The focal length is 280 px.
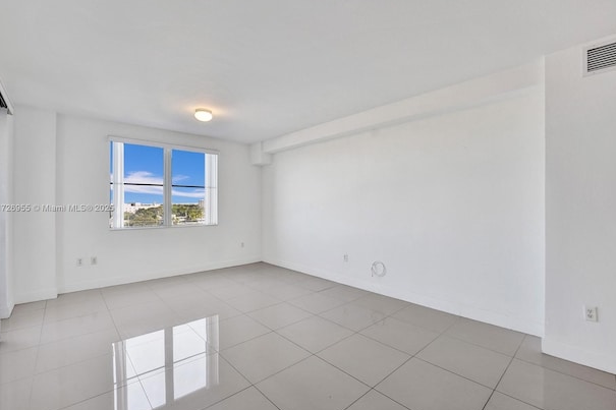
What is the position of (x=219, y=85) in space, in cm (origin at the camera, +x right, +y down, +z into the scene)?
(-95, -127, 299)

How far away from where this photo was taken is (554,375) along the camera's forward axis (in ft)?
6.63

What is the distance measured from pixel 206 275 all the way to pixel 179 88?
10.6 feet

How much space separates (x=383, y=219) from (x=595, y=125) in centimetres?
227

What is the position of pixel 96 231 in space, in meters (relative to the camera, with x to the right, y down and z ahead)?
(-3.18, 0.40, 4.19)

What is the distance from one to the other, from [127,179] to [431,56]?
4555 millimetres

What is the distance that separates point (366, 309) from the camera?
334 cm

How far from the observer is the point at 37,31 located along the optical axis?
6.75 feet

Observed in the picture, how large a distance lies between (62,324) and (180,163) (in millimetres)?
2942

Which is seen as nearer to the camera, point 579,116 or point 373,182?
point 579,116

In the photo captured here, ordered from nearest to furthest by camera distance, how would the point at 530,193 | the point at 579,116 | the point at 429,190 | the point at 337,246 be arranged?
the point at 579,116 < the point at 530,193 < the point at 429,190 < the point at 337,246

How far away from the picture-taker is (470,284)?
10.1 feet

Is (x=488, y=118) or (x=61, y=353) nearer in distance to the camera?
(x=61, y=353)

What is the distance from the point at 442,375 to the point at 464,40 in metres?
2.58

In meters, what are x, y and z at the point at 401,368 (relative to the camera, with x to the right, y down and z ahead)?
(0.73, 1.27, 2.12)

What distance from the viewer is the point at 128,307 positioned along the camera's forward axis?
134 inches

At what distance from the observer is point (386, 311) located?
3.27 m

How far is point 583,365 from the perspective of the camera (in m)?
2.15

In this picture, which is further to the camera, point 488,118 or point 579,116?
point 488,118

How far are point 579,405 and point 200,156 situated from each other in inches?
223

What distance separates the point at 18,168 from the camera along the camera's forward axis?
356 centimetres

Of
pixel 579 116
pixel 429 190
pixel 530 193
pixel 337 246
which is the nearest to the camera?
pixel 579 116

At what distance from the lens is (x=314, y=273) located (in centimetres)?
496
